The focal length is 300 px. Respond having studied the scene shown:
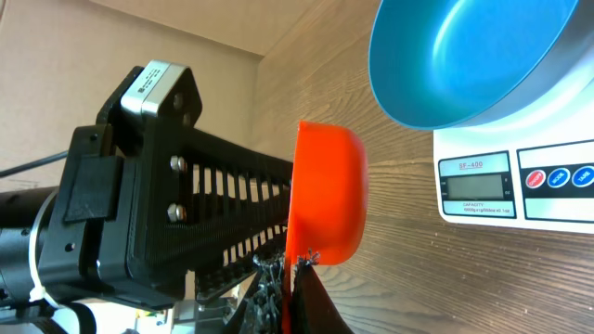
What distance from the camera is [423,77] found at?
11.58 inches

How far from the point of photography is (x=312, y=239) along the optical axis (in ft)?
0.339

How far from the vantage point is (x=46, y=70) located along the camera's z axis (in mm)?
693

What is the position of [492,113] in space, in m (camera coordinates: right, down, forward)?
(0.130, -0.034, 0.196)

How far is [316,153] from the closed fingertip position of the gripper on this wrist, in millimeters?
42

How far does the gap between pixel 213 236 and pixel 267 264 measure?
0.038 m

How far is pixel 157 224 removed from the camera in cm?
10.7

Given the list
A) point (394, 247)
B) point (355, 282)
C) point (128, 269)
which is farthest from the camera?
point (355, 282)

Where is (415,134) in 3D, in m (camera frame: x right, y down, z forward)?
(0.146, -0.037, 0.363)

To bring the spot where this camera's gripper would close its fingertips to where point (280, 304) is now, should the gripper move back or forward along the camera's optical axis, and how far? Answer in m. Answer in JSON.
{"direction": "back", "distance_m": 0.030}

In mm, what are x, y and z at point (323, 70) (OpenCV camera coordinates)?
(56, -184, 584)

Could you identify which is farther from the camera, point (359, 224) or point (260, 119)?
point (260, 119)

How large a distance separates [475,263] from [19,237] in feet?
1.084

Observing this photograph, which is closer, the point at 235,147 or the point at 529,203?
the point at 235,147

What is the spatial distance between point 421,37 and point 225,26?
0.611m

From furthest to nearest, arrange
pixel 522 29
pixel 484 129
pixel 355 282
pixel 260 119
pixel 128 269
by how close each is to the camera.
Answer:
pixel 260 119, pixel 355 282, pixel 484 129, pixel 522 29, pixel 128 269

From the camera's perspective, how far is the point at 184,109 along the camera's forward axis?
0.190 m

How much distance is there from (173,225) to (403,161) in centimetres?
32.3

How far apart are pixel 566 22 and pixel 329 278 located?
1.424ft

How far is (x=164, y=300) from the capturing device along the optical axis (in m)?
0.134

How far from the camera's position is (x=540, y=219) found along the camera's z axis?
8.92 inches

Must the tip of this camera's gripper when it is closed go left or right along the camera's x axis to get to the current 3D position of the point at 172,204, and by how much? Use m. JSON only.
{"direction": "left", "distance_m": 0.046}

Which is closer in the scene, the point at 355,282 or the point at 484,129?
the point at 484,129

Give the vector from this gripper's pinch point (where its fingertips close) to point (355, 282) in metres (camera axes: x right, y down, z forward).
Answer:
(0.087, 0.134, 0.338)

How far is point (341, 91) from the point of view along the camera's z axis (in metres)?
0.519

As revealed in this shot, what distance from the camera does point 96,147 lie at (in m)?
0.121

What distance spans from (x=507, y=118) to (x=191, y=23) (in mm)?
763
